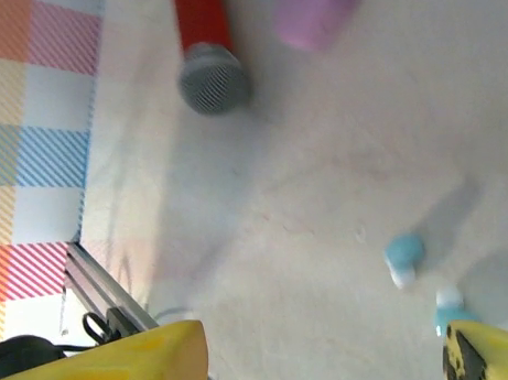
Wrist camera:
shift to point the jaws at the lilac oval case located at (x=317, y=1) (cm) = left by 0.2, up by 5.5
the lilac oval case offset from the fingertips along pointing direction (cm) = 19.9
